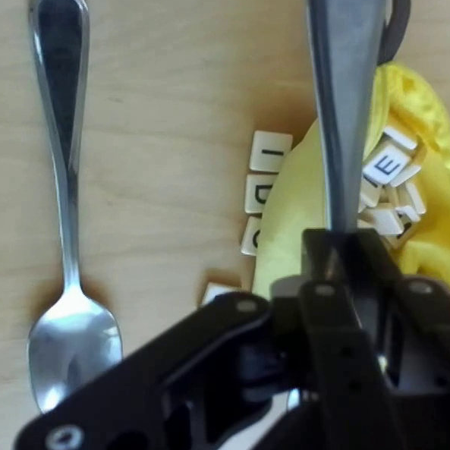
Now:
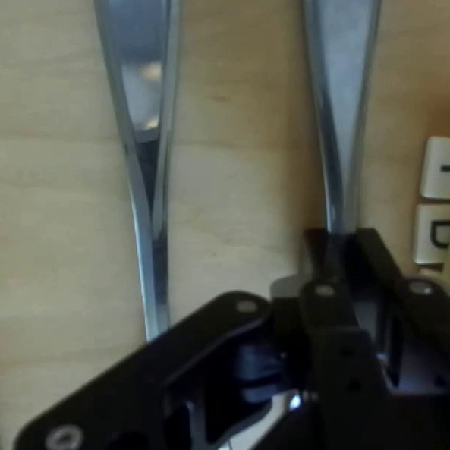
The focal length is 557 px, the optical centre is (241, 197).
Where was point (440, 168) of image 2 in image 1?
[261, 151]
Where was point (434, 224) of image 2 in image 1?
[257, 187]
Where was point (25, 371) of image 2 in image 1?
out of view
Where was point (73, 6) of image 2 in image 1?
[15, 34]
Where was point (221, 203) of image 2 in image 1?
[115, 170]
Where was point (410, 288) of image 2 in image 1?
on the gripper
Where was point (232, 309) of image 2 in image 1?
on the gripper
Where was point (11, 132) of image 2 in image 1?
out of view
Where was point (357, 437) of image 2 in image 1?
on the gripper
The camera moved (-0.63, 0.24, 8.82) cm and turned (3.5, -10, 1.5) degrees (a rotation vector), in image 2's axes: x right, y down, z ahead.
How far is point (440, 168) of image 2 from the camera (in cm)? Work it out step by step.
Same point in image 1: (261, 151)
Lens distortion: small
Without the rotation = (261, 151) rotated by (-3.5, 10, -1.5) degrees = (359, 183)
Parallax in x = 359 - 440 = -81 px
Pixels from centre = 359 - 241 = 118 px
Depth = (focal length × move right - pixels from centre × move ahead) / parallax = (557 × (-0.63) - 118 × 8.82) / (-81) = (-350.91 - 1040.76) / (-81) = -1391.67 / (-81) = 17.2 cm
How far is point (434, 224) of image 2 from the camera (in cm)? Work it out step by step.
Same point in image 1: (257, 187)
Lens distortion: small
Without the rotation = (257, 187) rotated by (-3.5, 10, -1.5) degrees = (356, 220)
Parallax in x = 356 - 434 = -78 px
Pixels from centre = 356 - 241 = 115 px
Depth = (focal length × move right - pixels from centre × move ahead) / parallax = (557 × (-0.63) - 115 × 8.82) / (-78) = (-350.91 - 1014.3) / (-78) = -1365.21 / (-78) = 17.5 cm
